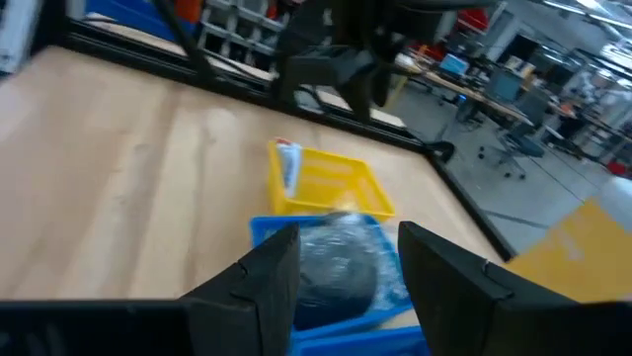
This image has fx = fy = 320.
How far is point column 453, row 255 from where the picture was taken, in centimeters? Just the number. 7.7
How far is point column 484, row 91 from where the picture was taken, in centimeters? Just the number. 280.9
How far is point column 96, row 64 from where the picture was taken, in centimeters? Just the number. 47.1
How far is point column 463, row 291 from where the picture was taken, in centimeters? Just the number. 6.7
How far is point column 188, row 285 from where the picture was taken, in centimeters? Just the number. 27.4
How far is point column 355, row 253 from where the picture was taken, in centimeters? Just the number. 29.1
